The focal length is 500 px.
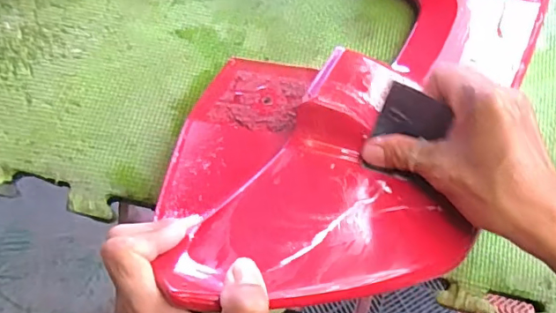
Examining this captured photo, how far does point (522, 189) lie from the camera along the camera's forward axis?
29.2 cm

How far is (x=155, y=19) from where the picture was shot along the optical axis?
49.1 cm

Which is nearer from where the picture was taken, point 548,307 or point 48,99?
point 548,307

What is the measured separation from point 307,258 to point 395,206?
82mm

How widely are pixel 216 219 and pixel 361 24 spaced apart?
0.26m

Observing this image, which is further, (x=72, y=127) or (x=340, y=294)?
(x=72, y=127)

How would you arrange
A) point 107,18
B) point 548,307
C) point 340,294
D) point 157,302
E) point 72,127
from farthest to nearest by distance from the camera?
point 107,18 > point 72,127 > point 548,307 > point 340,294 > point 157,302

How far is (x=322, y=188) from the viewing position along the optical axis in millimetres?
346

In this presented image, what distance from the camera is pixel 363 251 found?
0.32 metres

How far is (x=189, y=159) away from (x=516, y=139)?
235 mm

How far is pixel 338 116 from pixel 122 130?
193 mm

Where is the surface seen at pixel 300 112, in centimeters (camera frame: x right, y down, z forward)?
(1.7, -3.1, 36.5)

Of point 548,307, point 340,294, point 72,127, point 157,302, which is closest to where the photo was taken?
point 157,302

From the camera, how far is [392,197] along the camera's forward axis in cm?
35.2

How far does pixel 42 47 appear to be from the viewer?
0.48 meters

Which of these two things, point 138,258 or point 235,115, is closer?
point 138,258

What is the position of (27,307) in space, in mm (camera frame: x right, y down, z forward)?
(-618, 378, 1304)

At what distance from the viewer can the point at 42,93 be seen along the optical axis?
459mm

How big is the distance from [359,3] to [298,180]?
0.757 feet

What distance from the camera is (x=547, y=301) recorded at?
38.3 centimetres

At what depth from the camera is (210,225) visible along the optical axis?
31.7cm

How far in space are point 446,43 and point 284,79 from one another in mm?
149

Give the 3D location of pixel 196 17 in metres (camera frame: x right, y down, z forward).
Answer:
(-0.075, -0.130, 0.492)
